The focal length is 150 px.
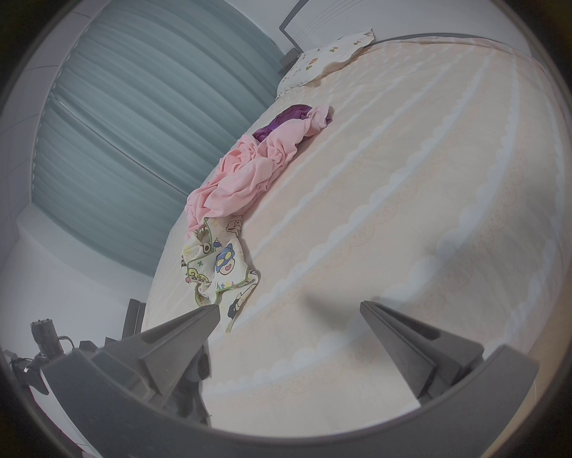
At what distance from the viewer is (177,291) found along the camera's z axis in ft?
1.285

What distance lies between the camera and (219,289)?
201 mm

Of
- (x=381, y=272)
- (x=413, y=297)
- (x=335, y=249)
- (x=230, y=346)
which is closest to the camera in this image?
(x=413, y=297)

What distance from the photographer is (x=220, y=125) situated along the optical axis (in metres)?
1.204

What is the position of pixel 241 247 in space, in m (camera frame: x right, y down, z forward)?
(-0.070, 0.029, 0.238)

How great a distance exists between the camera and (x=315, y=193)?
0.197m

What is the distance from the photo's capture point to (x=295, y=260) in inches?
6.61

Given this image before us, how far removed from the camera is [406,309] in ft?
0.262

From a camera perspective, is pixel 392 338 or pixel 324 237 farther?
pixel 324 237

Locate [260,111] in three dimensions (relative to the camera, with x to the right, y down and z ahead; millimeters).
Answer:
(-236, -1122, 1237)

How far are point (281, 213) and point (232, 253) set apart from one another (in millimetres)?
96

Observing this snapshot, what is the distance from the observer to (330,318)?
0.369 ft

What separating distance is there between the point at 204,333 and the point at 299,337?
3.30 inches

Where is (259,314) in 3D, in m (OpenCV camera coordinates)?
(-0.030, 0.097, 0.163)

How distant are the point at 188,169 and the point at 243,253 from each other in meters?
1.571

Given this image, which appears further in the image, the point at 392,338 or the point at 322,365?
the point at 322,365

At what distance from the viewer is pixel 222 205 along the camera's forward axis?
244 millimetres

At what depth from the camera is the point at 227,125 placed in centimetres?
122.3

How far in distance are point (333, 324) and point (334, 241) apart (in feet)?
0.245

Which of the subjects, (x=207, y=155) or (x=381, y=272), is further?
(x=207, y=155)

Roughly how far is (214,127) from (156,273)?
4.332 ft

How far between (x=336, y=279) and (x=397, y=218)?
75mm

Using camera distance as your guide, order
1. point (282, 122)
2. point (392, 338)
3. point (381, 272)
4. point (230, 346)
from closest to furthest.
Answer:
point (392, 338), point (381, 272), point (230, 346), point (282, 122)
